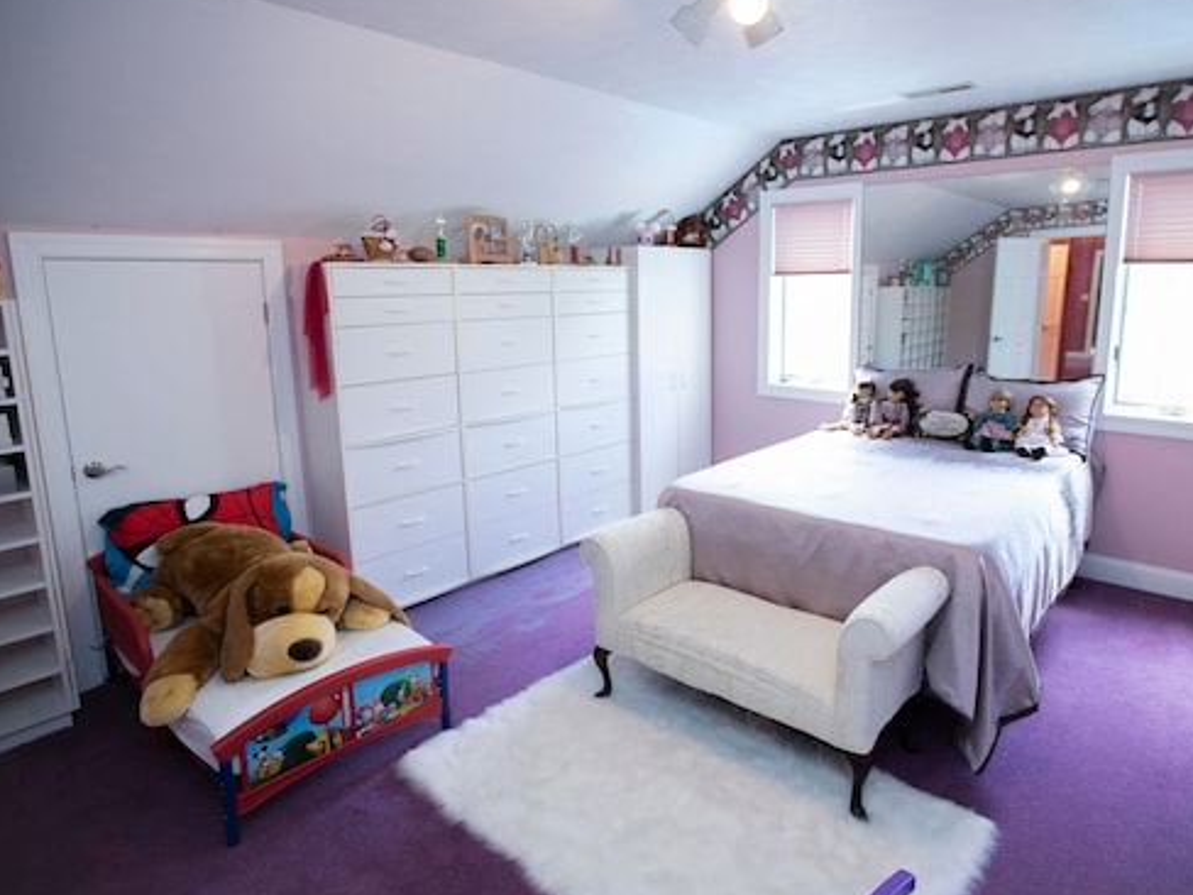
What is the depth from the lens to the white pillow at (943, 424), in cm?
382.8
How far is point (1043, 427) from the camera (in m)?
3.551
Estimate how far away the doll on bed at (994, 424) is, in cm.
365.2
